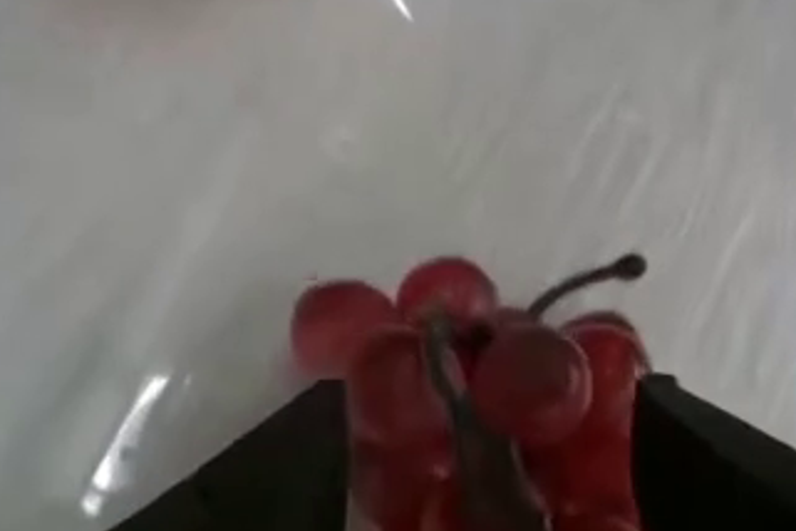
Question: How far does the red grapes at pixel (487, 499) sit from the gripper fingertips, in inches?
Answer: Roughly 0.4 in.

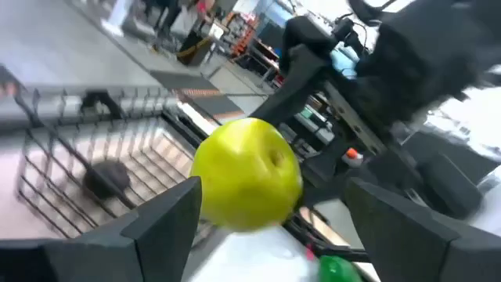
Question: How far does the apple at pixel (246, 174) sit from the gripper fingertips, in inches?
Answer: Roughly 1.7 in.

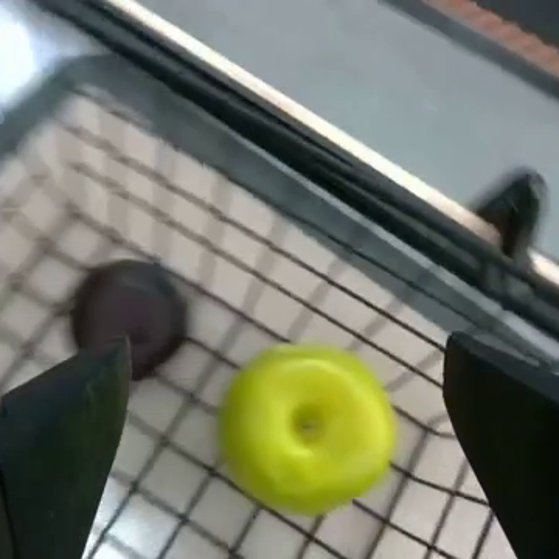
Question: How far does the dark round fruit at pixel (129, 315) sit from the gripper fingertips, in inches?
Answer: Roughly 5.1 in.

